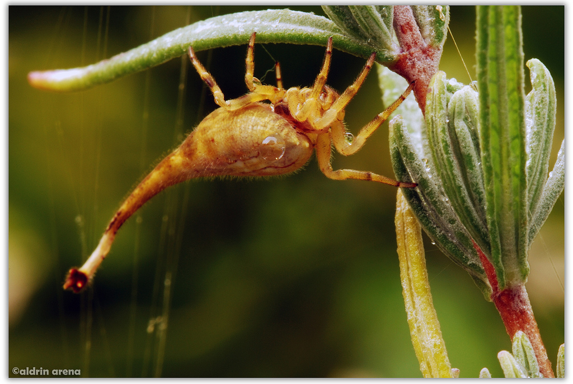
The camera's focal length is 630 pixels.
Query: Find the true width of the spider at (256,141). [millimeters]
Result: roughly 10 millimeters
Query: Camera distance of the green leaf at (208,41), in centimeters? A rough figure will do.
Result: roughly 4 centimeters
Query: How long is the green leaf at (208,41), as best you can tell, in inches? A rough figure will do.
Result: roughly 1 inch
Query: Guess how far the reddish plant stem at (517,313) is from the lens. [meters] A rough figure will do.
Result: roughly 0.04 meters
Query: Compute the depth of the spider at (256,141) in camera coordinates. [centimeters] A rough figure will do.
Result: roughly 4 centimeters
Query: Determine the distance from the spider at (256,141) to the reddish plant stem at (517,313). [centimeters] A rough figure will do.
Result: roughly 2 centimeters
